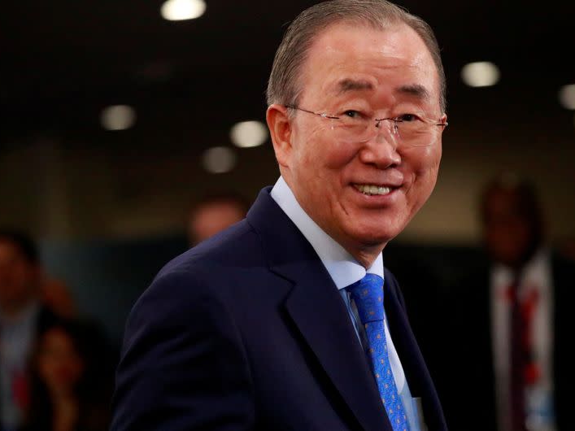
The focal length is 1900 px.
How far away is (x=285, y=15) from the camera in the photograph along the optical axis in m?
8.94

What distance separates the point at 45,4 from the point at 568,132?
232 inches

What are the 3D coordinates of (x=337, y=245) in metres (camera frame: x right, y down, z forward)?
(0.07, 0.04, 2.68)

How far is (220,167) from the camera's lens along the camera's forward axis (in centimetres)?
1377

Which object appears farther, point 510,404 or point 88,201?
point 88,201

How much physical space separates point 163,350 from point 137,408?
3.0 inches

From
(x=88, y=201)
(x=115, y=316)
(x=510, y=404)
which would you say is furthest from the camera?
(x=88, y=201)

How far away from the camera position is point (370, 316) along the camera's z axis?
2.65 m

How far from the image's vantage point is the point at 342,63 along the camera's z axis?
2.60m

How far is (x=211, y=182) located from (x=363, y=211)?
11244mm

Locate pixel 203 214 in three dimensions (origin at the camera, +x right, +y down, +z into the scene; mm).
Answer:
(-288, -4, 6535)

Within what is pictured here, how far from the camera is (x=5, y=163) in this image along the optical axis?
45.7ft

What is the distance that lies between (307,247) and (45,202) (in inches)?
446

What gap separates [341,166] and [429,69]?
239 mm

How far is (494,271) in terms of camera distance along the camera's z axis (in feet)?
24.4

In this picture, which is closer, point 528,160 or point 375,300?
point 375,300

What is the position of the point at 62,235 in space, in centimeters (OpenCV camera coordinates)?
(-161, 14, 1363)

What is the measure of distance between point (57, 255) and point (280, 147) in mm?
9896

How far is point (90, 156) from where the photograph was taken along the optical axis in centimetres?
1365

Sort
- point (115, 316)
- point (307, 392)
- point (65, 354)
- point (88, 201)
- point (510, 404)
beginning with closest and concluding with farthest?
point (307, 392)
point (510, 404)
point (65, 354)
point (115, 316)
point (88, 201)

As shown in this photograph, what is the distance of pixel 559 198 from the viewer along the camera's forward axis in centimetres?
1324

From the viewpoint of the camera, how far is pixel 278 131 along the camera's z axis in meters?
2.80

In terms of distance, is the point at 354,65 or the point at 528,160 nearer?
the point at 354,65
